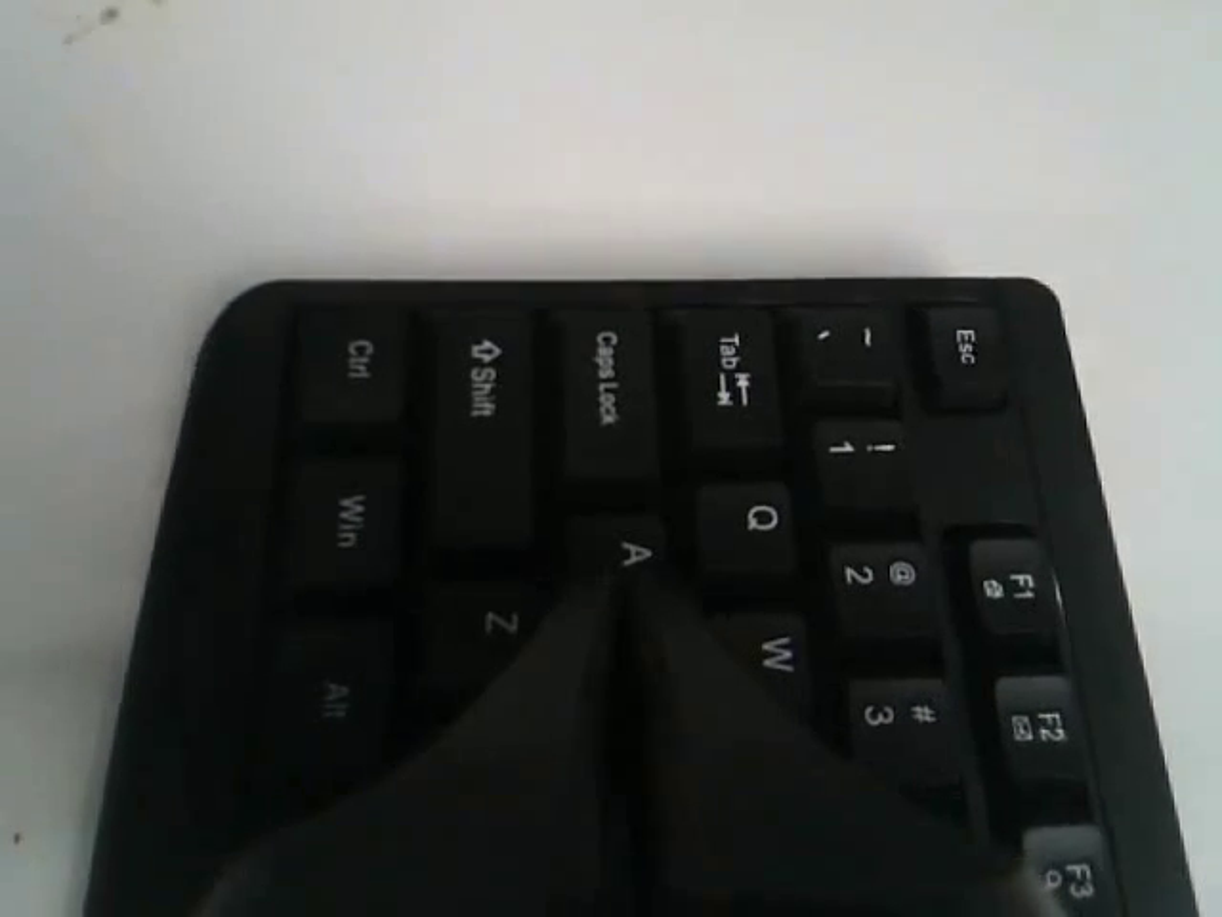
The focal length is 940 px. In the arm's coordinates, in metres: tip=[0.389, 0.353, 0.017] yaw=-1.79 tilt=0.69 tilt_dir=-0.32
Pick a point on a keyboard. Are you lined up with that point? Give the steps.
Keyboard: pixel (413, 411)
Spot straight below the gripper: (602, 692)
Error right in the picture ≈ -0.030 m
Error up in the picture ≈ 0.039 m
Picture right, in the arm's axes = (cos(yaw), sin(yaw)) = (cos(-1.79), sin(-1.79)) = (-0.217, -0.976)
Picture up, in the arm's axes = (-sin(yaw), cos(yaw)) = (0.976, -0.217)
Move = error right × picture right + error up × picture up = -0.030 × (-0.217, -0.976) + 0.039 × (0.976, -0.217) = (0.045, 0.021) m
Goal = tip + move = (0.389, 0.353) + (0.045, 0.021) = (0.434, 0.374) m
Length of the move = √(0.045² + 0.021²) = 0.050 m
Lined up (within 0.02 m)? 0.050 ≥ 0.02, so no
